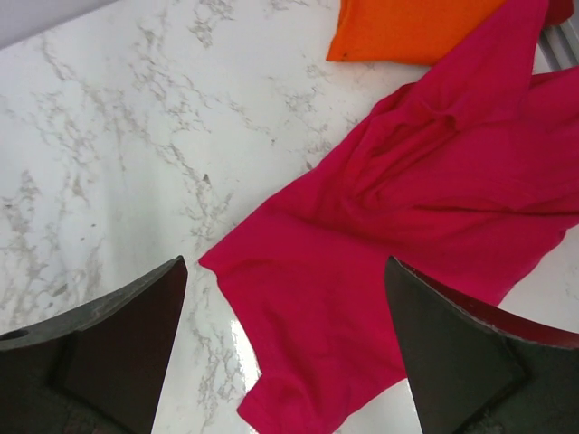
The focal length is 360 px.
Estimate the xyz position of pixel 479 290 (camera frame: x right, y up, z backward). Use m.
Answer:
(0.180, -0.068, -0.329)

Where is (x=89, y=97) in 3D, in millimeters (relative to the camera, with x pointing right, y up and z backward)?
(-283, 172, -499)

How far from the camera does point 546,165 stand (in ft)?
1.07

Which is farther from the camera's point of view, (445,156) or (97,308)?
(445,156)

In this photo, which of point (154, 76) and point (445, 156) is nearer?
point (445, 156)

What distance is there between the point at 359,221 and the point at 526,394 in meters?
0.32

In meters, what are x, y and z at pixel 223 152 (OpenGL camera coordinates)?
(-0.079, 0.081, -0.438)

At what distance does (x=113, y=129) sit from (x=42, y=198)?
0.14m

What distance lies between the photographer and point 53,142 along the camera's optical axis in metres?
0.50

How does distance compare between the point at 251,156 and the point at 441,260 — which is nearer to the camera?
the point at 441,260

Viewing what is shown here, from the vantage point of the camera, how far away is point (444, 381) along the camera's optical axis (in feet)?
0.31

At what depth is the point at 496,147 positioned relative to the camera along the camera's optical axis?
1.102 ft

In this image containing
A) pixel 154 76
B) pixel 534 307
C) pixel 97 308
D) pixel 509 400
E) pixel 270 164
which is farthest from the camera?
pixel 154 76

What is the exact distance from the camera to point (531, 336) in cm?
6.9

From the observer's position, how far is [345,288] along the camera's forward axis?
1.227 ft

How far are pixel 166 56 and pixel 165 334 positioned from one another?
0.46m

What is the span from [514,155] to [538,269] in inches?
4.53

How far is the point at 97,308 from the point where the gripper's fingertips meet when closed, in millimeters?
75

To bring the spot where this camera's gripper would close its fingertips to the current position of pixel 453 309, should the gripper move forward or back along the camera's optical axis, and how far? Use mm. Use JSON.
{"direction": "back", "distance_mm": 60}

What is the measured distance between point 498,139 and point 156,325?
0.35 m

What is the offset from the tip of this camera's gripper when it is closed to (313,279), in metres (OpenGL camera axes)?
(0.030, -0.046, -0.233)

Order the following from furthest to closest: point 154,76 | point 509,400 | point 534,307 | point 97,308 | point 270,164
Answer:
point 154,76, point 270,164, point 534,307, point 97,308, point 509,400

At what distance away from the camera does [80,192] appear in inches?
18.56

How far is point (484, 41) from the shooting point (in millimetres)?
347

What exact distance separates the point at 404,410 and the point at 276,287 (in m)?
0.17

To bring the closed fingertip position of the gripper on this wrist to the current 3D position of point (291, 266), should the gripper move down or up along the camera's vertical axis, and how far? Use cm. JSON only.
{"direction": "down", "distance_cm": 3.2}

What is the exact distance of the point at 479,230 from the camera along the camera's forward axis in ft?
1.13
